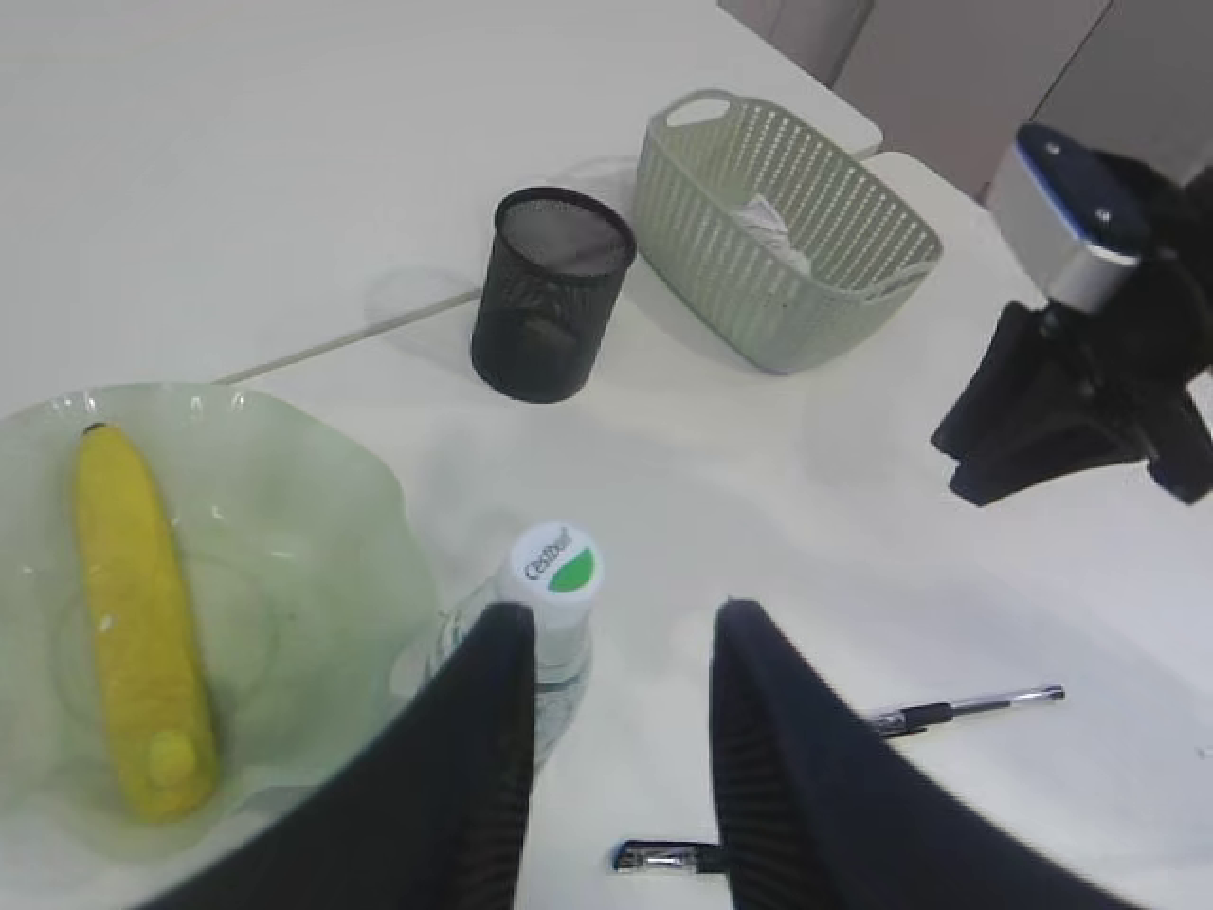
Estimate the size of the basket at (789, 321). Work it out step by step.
True size ~ 21.4 cm
Opposite edges: (648, 125), (878, 326)
Size in the image = sqrt((878 - 648)**2 + (326 - 125)**2) = 305 px
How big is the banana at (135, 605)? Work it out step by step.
True size ~ 17.4 cm
Opposite edges: (102, 425), (175, 817)
Size in the image = sqrt((175 - 102)**2 + (817 - 425)**2) = 399 px
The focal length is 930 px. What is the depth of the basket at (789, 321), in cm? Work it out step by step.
Depth = focal length * true size / size in the image = 930 * 21.4 / 305 = 65.3 cm
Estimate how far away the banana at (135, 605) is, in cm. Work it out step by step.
Depth = focal length * true size / size in the image = 930 * 17.4 / 399 = 40.6 cm
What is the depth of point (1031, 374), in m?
0.370
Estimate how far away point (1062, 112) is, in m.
1.814
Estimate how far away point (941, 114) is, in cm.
201.3
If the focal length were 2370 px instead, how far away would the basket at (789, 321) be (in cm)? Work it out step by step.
Depth = focal length * true size / size in the image = 2370 * 21.4 / 305 = 166.3 cm
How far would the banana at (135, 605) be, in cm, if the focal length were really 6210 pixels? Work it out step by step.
Depth = focal length * true size / size in the image = 6210 * 17.4 / 399 = 270.8 cm
